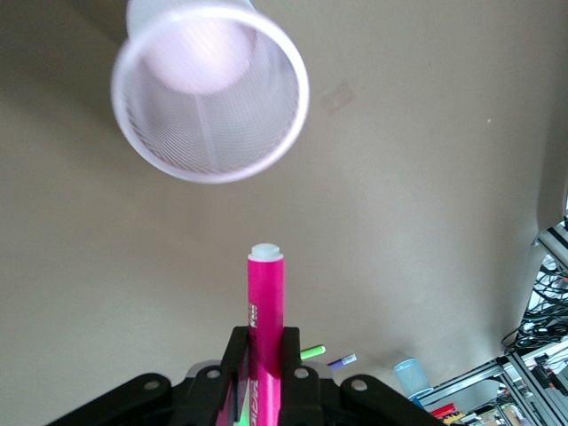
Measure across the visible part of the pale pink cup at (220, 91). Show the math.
Physical size ≈ 9.0 cm
Opposite edges: (111, 91), (309, 91)
Size in pixels = 309 - 111 = 198 px
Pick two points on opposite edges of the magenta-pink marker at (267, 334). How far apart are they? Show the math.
Physical size ≈ 1.4 cm
Opposite edges: (248, 334), (282, 334)
Size in pixels = 282 - 248 = 34 px
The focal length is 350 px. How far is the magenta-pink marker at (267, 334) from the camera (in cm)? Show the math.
Distance = focal length × physical size / size in pixels = 350 × 1.4 / 34 = 14.4 cm
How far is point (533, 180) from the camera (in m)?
0.49
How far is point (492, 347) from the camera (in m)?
1.36
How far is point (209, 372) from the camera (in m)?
0.12
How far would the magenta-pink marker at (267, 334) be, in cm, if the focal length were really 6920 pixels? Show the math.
Distance = focal length × physical size / size in pixels = 6920 × 1.4 / 34 = 284.9 cm
